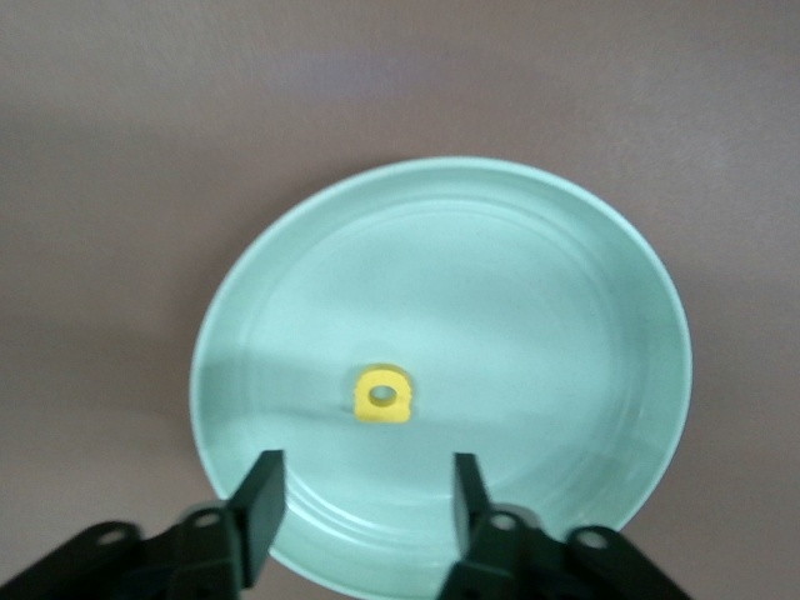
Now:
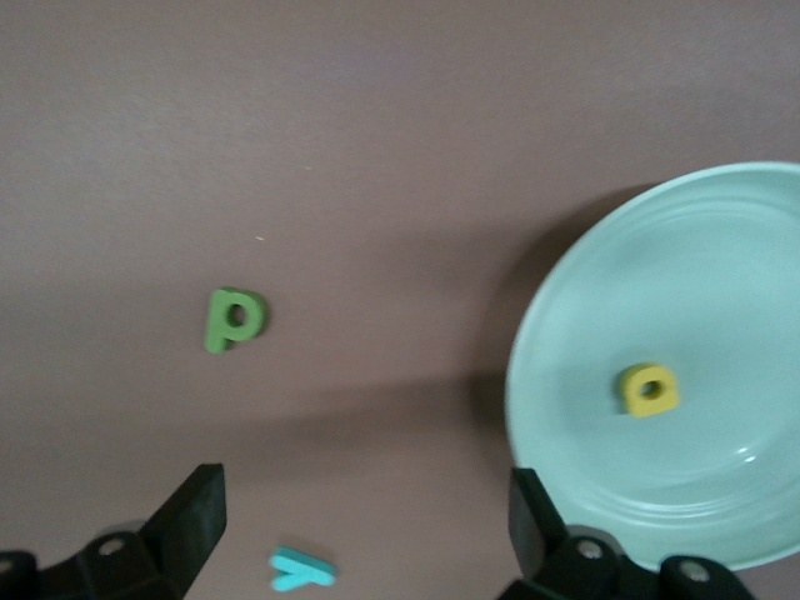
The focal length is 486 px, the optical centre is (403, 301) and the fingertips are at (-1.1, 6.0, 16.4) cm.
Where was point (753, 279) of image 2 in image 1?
[529, 310]
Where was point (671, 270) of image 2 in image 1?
[444, 270]
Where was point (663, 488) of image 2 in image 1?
[377, 504]
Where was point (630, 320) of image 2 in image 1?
[385, 311]
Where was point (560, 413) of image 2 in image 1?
[277, 390]
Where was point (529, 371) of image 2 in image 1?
[238, 344]
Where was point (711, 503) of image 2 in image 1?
[418, 533]
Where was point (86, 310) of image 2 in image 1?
out of view
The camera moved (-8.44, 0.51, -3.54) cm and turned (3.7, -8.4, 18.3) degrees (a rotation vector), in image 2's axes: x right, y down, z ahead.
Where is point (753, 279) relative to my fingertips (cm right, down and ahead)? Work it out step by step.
In image 1: (529, 310)
Lens distortion: small
Without the rotation = (529, 310) rotated by (-3.7, 8.4, -18.3) degrees = (609, 288)
Shift in x = 609 - 753 = -144 px
Pixels from centre = 609 - 403 = 206 px
Depth = (focal length · move right - pixels from centre · move ahead) / shift = (486 · (-8.44) - 206 · (-3.54)) / (-144) = (-4101.84 - (-729.24)) / (-144) = -3372.6 / (-144) = 23.4 cm
Right of the camera ≈ 17.1 cm
Down from the camera ≈ -1.1 cm
From the fingertips = (right, down, depth) - fingertips = (17.1, -1.1, 23.4) - (-1.1, 6.0, 16.4) = (18.2, -7.1, 7.0) cm
Between the fingers? no
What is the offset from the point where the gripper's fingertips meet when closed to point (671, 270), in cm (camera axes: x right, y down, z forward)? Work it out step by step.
In image 1: (444, 270)
Lens distortion: small
Without the rotation = (444, 270) rotated by (-3.7, 8.4, -18.3) degrees = (509, 278)
Shift in x = 509 - 671 = -162 px
Pixels from centre = 509 - 403 = 106 px
Depth = (focal length · move right - pixels from centre · move ahead) / shift = (486 · (-8.44) - 106 · (-3.54)) / (-162) = (-4101.84 - (-375.24)) / (-162) = -3726.6 / (-162) = 23.0 cm
Right of the camera ≈ 12.9 cm
Down from the camera ≈ -1.5 cm
From the fingertips = (right, down, depth) - fingertips = (12.9, -1.5, 23.0) - (-1.1, 6.0, 16.4) = (14.0, -7.5, 6.6) cm
Between the fingers? no
